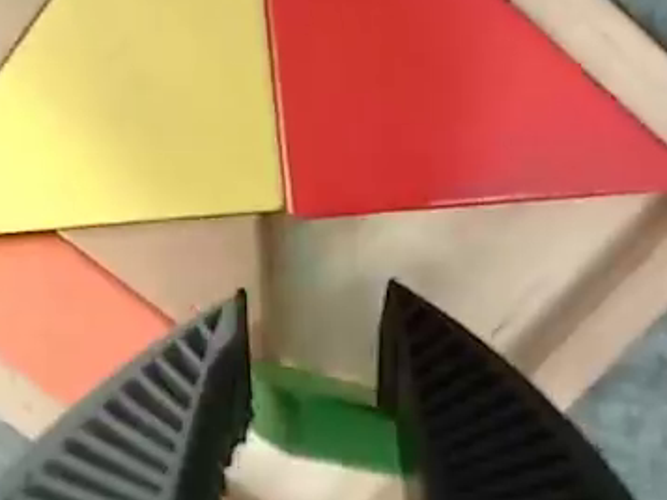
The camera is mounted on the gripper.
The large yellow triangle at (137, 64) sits 5.1 inches from the camera.
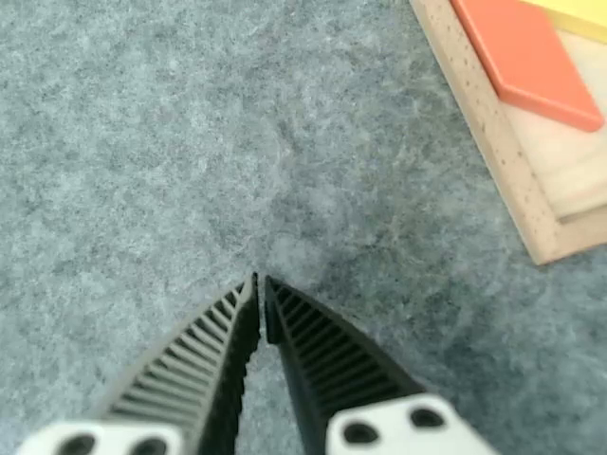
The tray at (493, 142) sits 5.3 inches from the camera.
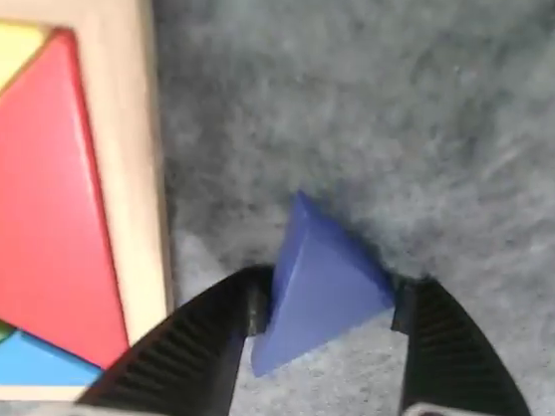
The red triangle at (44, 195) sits 3.5 inches from the camera.
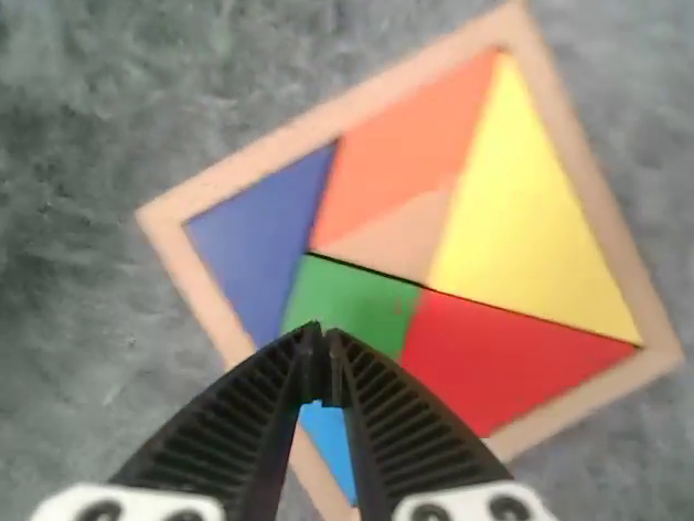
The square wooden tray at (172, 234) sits 6.1 inches from the camera.
